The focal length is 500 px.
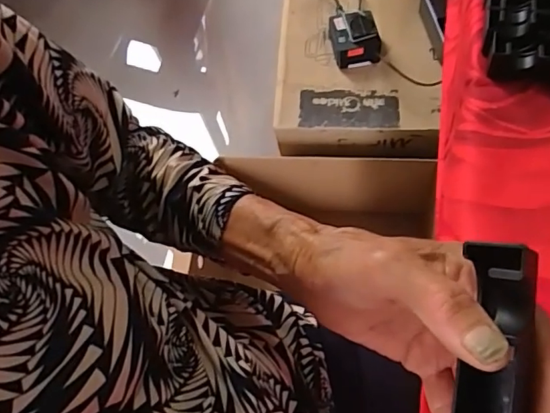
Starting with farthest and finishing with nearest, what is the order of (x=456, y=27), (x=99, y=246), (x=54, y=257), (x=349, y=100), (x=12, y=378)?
(x=349, y=100)
(x=456, y=27)
(x=99, y=246)
(x=54, y=257)
(x=12, y=378)

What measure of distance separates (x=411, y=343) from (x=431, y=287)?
70 millimetres

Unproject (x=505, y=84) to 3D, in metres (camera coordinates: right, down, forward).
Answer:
(0.192, -0.101, 0.399)

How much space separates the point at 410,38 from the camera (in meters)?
0.874

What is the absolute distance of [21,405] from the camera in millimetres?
193

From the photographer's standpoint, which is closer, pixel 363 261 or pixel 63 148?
pixel 363 261

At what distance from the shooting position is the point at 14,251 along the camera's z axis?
0.213 meters

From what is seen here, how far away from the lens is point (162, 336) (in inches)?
10.52

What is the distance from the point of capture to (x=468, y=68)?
418 mm

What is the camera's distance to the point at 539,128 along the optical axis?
379mm

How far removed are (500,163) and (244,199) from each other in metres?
0.206

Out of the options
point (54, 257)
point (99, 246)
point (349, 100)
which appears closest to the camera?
point (54, 257)

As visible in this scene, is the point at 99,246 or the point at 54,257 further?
the point at 99,246

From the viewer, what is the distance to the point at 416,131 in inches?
29.92

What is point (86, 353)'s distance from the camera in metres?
0.224

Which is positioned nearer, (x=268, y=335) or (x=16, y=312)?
(x=16, y=312)

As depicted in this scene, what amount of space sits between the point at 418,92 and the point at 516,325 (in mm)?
659

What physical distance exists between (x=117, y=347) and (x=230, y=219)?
0.098 meters

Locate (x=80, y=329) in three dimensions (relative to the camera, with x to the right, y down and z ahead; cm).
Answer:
(-8.3, 5.3, 22.7)

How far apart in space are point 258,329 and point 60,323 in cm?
17.7

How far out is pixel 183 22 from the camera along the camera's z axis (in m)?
1.519

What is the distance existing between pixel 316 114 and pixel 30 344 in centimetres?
63.6

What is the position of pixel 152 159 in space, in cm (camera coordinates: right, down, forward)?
(-8.1, -3.2, 34.5)
